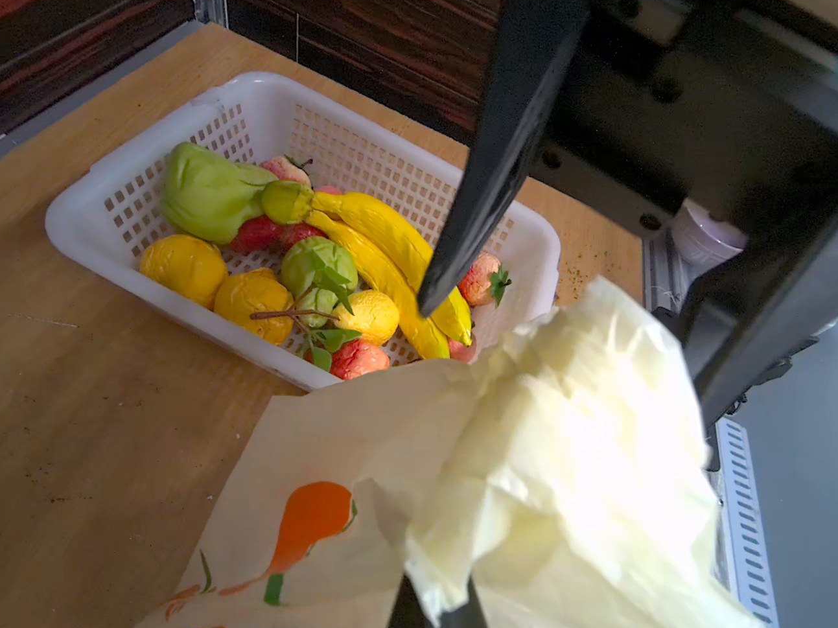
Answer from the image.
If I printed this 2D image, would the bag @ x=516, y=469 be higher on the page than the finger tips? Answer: Yes.
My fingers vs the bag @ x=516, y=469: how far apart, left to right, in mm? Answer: 14 mm right.
